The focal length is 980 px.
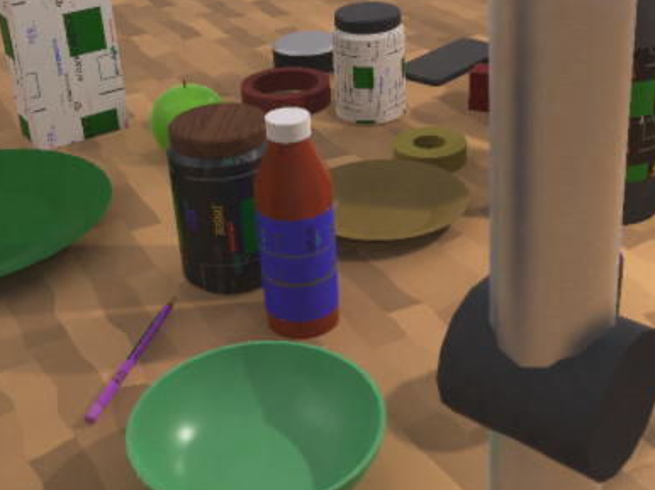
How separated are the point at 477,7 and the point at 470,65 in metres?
0.262

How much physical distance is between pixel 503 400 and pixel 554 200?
3.41 inches

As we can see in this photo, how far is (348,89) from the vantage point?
3.297ft

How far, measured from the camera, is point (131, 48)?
1299mm

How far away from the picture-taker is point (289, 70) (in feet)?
3.673

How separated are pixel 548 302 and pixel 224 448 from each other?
31.3 centimetres

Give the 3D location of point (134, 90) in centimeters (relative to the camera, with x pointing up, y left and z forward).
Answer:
(18.5, 23.1, 115.7)

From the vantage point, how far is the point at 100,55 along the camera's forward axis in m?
1.007

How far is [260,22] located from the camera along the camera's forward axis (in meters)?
1.367

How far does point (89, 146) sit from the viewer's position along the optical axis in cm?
102.0

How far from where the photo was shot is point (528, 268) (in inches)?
13.37

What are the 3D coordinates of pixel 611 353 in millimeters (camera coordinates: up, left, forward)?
(-38, -100, 350)

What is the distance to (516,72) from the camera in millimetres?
305
